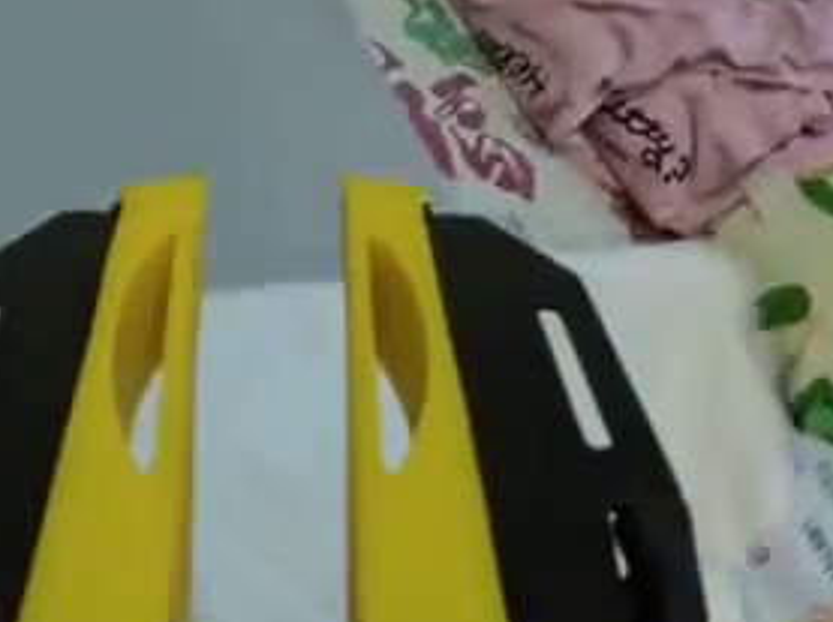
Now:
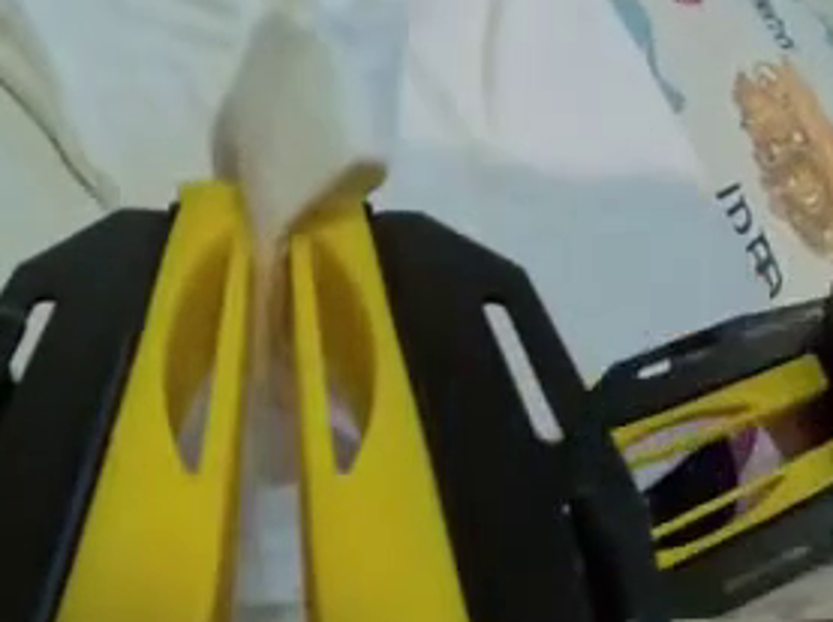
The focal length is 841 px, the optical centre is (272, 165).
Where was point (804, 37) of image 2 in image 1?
out of view
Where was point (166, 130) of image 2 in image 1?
out of view
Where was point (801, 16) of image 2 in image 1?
out of view
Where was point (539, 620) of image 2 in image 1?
on the gripper
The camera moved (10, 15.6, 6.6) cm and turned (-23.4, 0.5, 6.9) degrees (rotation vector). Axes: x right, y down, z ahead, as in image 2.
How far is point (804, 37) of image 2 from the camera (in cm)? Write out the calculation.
Match in image 1: out of view, so can't triangulate
Estimated depth ≈ 75.5 cm
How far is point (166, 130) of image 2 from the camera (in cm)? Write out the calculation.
Match in image 1: out of view, so can't triangulate
Estimated depth ≈ 34.4 cm
